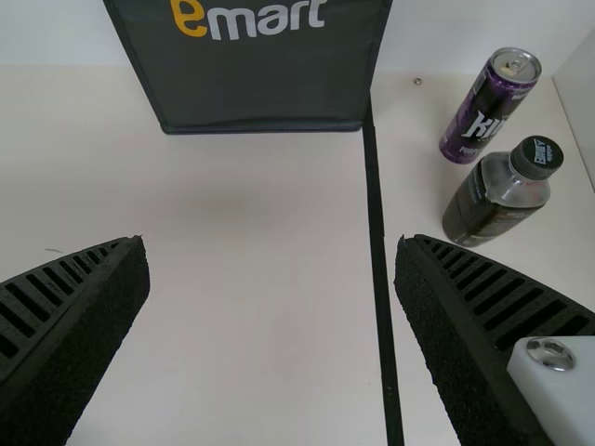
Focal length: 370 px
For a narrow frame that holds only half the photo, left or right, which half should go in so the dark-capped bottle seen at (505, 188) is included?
right
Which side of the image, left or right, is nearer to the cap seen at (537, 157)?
right
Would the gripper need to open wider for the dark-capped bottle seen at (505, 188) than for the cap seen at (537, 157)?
yes
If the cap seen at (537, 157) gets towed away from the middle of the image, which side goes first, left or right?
right
